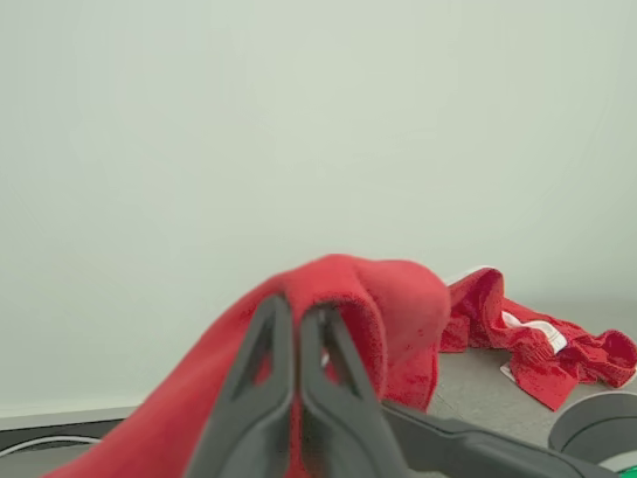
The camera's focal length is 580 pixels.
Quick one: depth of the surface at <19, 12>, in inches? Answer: I'd say 20 in.
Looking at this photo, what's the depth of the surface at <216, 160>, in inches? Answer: Roughly 26 in.
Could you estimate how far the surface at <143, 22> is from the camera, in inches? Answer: 22 in or so.
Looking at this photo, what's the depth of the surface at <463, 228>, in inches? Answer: It's 36 in away.
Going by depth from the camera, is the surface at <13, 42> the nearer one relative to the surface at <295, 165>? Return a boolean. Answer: True
